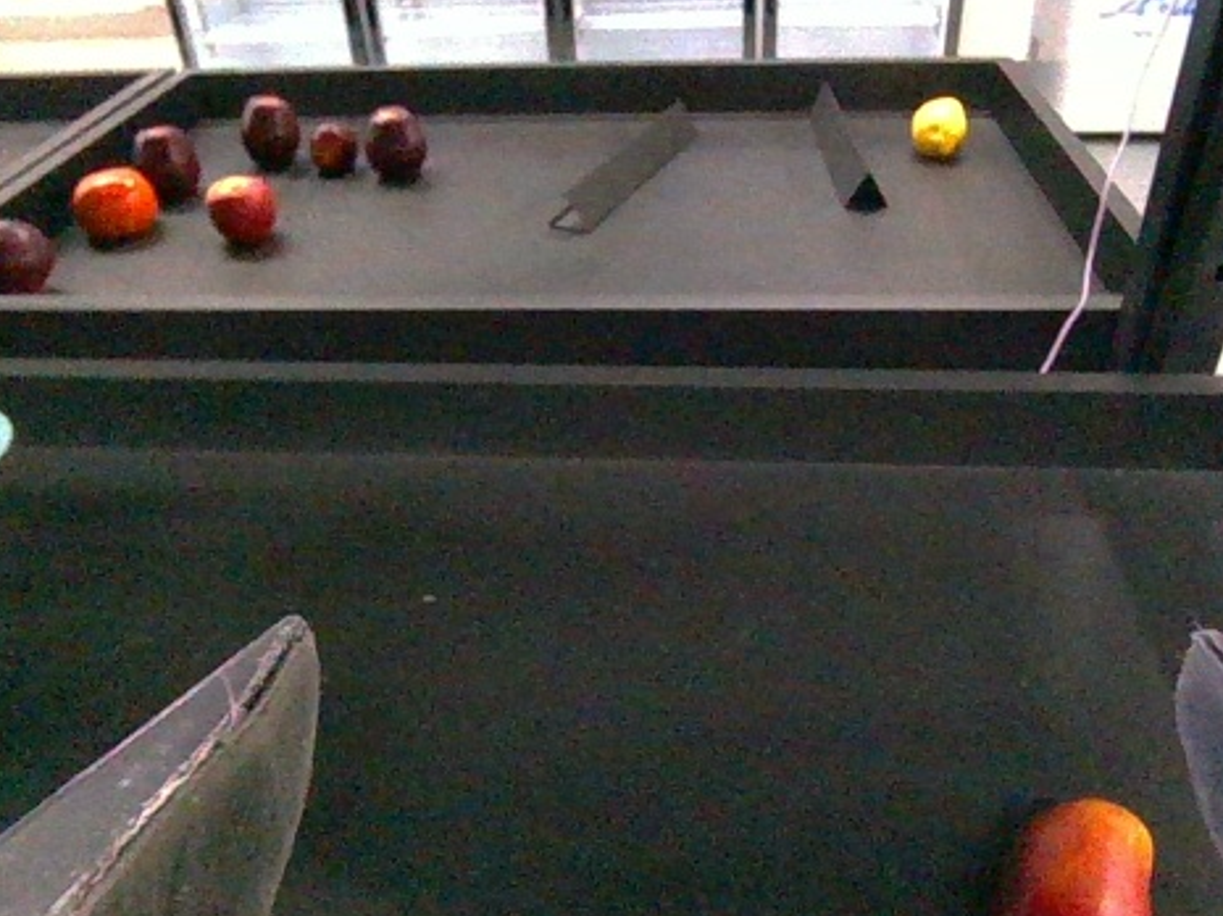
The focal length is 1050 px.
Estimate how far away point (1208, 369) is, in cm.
79.9
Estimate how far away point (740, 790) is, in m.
0.564
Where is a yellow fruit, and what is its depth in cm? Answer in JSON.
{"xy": [937, 125], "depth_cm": 131.4}
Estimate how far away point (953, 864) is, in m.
0.520
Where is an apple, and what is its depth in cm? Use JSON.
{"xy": [272, 132], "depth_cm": 135.1}
